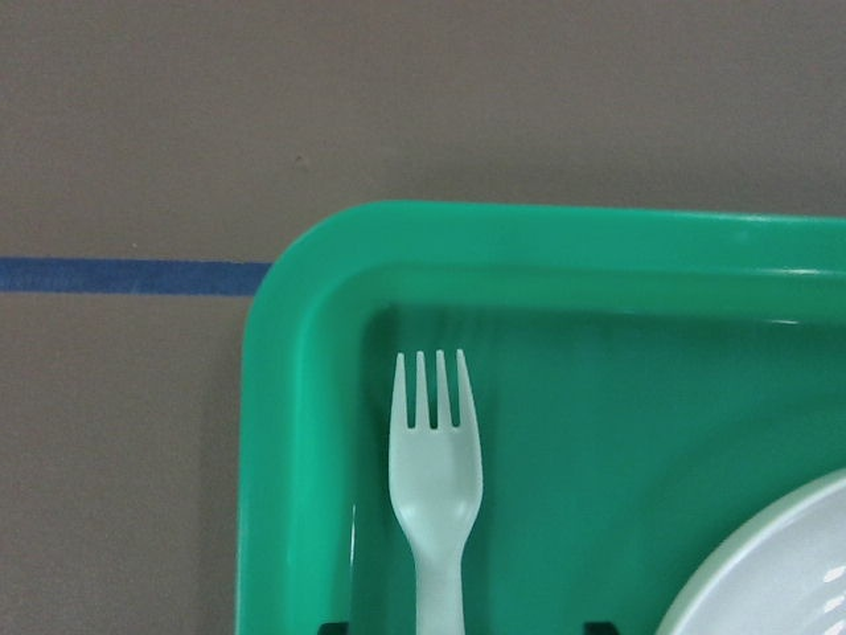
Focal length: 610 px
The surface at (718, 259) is 2.8 centimetres above the table.
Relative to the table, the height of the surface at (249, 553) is 3.0 centimetres.
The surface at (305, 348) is 2.8 centimetres above the table.
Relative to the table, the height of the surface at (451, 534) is 2.1 centimetres.
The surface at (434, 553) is 2.1 centimetres above the table.
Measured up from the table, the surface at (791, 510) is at 2.3 centimetres.
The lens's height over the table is 17.3 centimetres.
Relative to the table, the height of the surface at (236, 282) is 0.0 centimetres.
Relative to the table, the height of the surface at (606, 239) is 2.9 centimetres.
